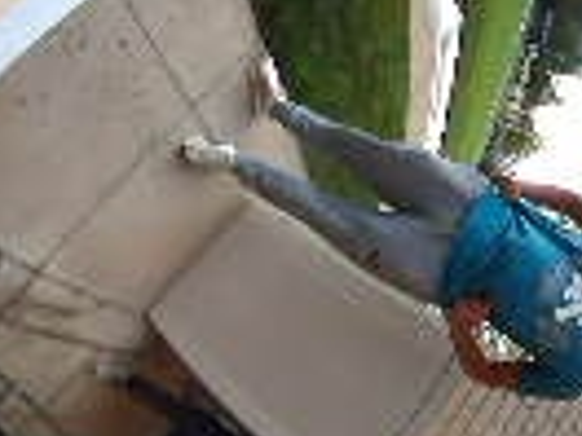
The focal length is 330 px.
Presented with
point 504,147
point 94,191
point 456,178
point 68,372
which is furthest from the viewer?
point 504,147

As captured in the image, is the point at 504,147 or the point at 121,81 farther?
the point at 504,147

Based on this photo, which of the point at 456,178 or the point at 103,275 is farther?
the point at 103,275

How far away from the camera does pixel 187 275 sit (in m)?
1.626

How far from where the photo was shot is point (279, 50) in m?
1.291

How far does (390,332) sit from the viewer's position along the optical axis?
1.328 m

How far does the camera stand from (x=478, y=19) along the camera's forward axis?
11.604ft

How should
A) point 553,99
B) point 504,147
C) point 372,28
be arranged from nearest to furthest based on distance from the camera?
point 372,28 < point 553,99 < point 504,147

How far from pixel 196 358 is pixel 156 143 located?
3.203ft

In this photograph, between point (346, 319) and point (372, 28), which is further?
point (372, 28)

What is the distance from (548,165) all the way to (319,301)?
6670mm

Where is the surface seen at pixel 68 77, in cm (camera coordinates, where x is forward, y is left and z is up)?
(71.6, 60.7, 34.8)

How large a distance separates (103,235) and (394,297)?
1.158 metres

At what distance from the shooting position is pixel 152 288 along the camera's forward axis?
151.7 cm

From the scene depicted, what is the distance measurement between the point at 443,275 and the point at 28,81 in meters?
1.175

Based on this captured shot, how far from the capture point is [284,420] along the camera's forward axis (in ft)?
4.222

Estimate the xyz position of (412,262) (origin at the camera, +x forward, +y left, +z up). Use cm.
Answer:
(86.2, -31.3, -12.4)

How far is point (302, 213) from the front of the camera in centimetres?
109.8

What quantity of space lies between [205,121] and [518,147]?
688.5 cm

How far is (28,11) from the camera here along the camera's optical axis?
102mm

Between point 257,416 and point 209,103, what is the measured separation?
1.276 metres

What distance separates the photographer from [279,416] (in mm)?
1298

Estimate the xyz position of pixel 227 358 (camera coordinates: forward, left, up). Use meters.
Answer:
(1.439, 0.266, -0.627)
